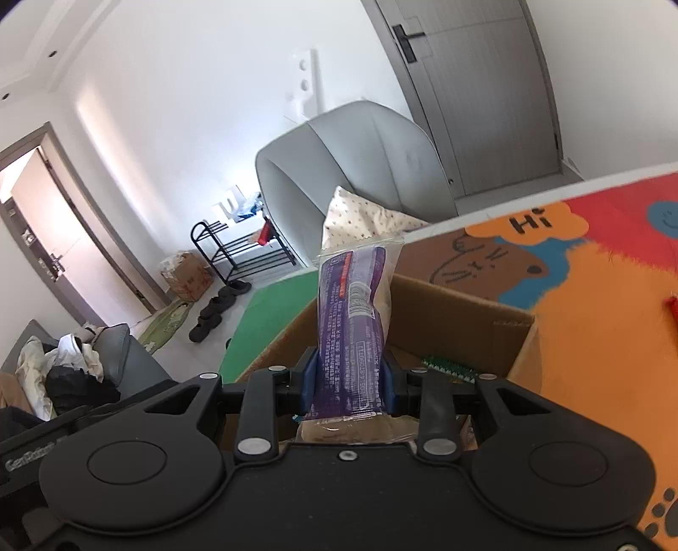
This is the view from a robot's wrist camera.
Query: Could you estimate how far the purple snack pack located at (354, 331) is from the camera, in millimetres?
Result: 131
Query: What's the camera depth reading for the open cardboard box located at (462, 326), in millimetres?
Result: 205
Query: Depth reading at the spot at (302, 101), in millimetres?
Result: 1500
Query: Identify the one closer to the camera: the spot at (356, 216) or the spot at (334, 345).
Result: spot at (334, 345)
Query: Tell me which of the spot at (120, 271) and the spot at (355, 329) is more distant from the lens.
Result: spot at (120, 271)
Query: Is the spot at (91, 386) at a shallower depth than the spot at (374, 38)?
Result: Yes.
